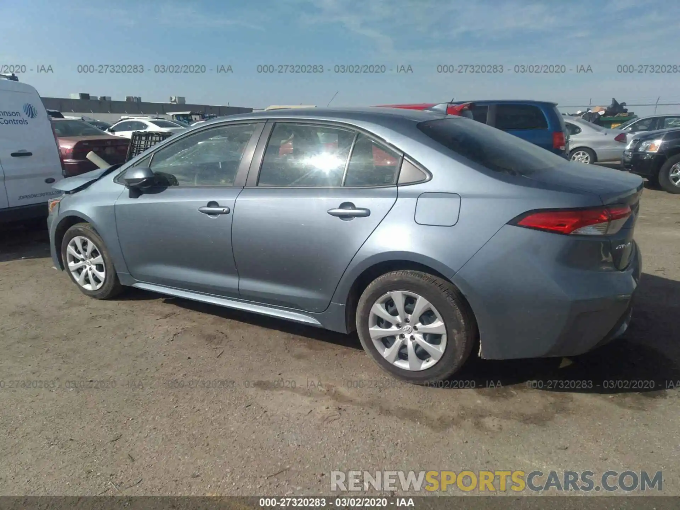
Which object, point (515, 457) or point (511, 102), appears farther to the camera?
point (511, 102)

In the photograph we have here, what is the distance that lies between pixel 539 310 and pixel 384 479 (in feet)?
3.83

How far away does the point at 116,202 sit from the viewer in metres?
4.20

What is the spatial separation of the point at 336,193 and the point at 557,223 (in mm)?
1275

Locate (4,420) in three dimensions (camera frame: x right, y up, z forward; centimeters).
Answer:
(-184, -91, 289)

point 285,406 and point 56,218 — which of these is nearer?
point 285,406

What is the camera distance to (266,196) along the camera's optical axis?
11.4ft

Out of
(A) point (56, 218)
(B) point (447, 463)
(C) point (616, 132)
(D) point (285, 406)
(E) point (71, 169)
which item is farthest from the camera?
(C) point (616, 132)

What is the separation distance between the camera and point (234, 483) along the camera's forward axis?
7.82 feet

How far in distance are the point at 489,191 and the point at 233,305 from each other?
1973 mm

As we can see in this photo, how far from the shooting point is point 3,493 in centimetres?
235

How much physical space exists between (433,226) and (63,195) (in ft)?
12.2

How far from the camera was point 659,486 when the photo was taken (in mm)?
2305

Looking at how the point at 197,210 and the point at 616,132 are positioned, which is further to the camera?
the point at 616,132

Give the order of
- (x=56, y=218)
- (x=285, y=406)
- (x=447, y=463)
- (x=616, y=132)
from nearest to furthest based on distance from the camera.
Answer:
(x=447, y=463)
(x=285, y=406)
(x=56, y=218)
(x=616, y=132)

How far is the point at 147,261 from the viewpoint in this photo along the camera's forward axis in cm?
411

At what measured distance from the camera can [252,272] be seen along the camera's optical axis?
11.8 ft

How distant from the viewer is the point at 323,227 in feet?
10.6

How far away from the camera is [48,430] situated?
2.80 meters

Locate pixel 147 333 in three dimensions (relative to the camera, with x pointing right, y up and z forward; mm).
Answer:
(-1449, -589, 3967)

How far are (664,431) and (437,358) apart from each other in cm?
118

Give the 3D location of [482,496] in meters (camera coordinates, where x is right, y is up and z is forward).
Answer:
(0.62, -1.05, 2.29)

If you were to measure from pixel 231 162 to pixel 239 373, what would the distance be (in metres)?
1.48
